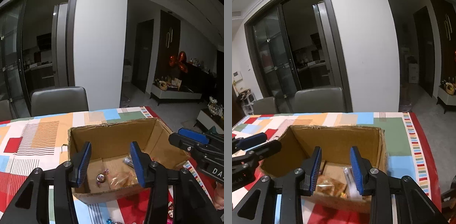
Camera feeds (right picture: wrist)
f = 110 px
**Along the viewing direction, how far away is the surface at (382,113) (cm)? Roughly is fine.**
approximately 53 centimetres

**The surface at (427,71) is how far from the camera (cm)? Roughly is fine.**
approximately 211 centimetres

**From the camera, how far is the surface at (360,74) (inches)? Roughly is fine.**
approximately 48 inches

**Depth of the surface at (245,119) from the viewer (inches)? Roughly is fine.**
approximately 32 inches

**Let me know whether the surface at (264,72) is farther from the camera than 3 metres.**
no

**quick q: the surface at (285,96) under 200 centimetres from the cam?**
yes

